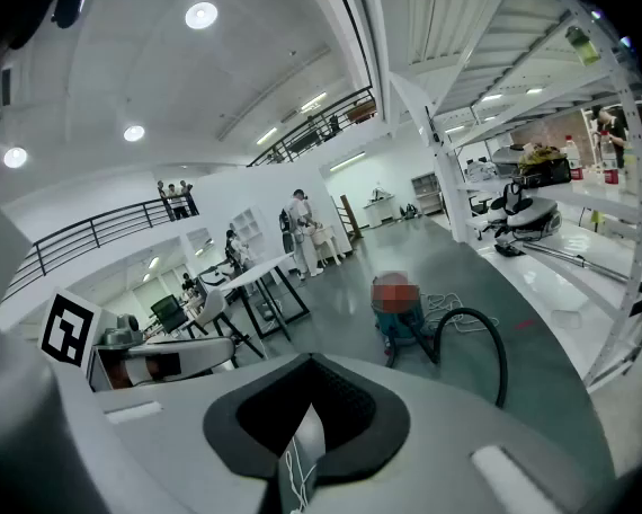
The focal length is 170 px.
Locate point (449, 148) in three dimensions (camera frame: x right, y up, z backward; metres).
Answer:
(1.334, 1.136, -1.382)

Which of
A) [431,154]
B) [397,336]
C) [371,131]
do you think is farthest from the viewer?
[371,131]

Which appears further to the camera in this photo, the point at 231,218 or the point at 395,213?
the point at 395,213

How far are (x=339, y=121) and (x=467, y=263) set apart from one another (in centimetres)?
477.1

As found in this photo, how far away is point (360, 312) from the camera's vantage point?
5.213 ft

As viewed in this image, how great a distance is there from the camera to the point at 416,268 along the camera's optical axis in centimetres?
185.6

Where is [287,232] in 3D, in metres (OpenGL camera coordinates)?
(-0.614, 0.453, -3.115)

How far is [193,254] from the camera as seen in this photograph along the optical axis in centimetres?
424.7

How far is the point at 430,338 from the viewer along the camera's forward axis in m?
0.951

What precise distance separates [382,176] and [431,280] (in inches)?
167.58

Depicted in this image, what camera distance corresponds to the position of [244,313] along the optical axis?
2.836 meters

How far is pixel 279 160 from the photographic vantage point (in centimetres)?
481.3

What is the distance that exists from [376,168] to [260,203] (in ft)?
11.614

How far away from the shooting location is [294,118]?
547.0 centimetres

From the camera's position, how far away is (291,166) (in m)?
3.321

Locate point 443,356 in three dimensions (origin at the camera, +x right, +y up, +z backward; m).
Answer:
(0.731, -0.574, -0.793)

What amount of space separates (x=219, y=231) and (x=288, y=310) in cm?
341.9

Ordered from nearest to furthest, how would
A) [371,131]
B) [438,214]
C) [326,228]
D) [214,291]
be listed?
[214,291] → [326,228] → [371,131] → [438,214]

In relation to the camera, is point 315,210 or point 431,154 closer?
point 431,154

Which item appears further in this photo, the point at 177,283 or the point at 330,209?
the point at 177,283

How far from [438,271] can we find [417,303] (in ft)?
3.081

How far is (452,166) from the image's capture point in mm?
1569

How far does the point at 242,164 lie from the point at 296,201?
15.615ft
